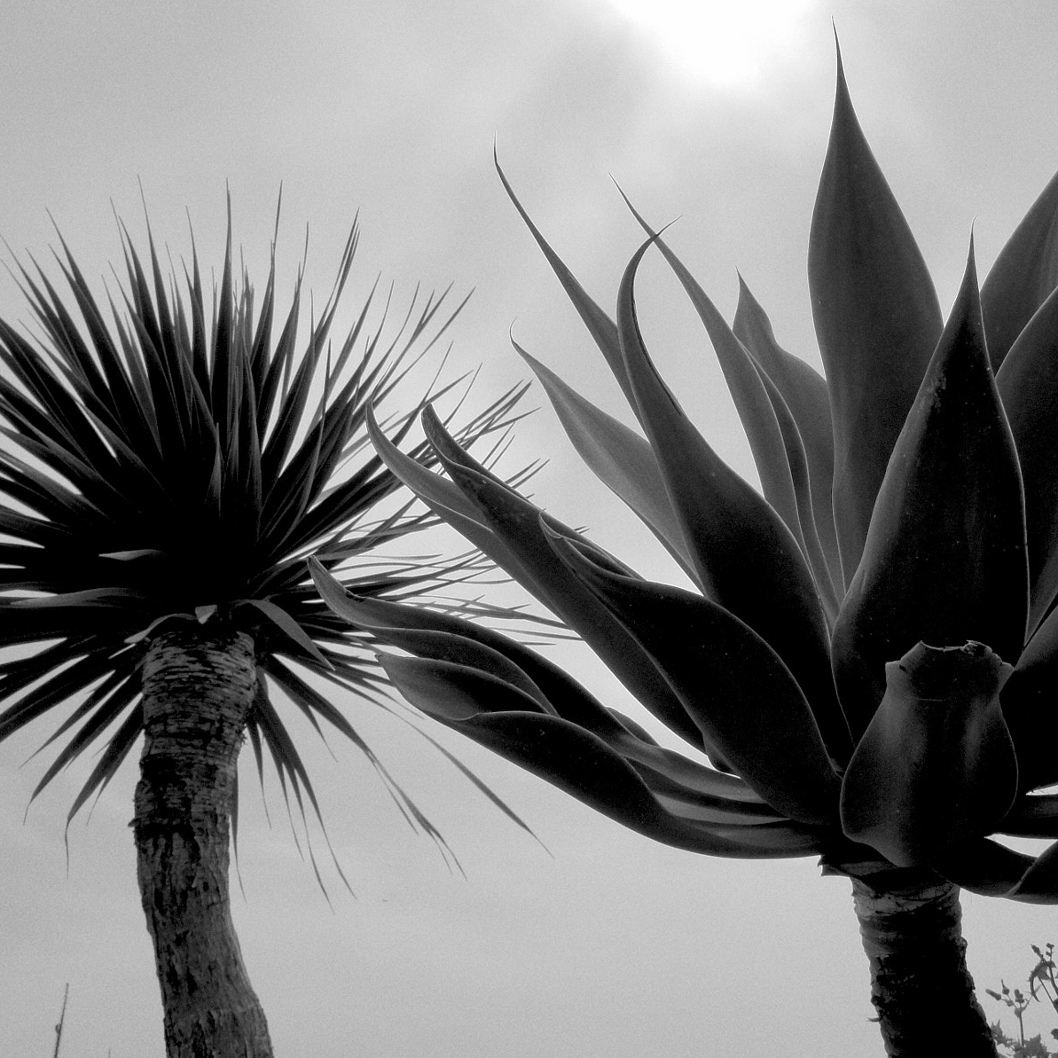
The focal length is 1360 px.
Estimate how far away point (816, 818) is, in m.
1.193
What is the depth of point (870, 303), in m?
1.341
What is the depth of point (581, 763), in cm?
110.8
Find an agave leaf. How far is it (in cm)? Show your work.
Location: (865, 317)
Endpoints: (840, 58), (854, 567)
Apparent size = √((854 − 840)² + (567 − 58)²) = 509 px
True size ≈ 50.0 cm
Distance = focal length × true size ÷ apparent size = 1360 × 50.0 ÷ 509 = 133.6 cm
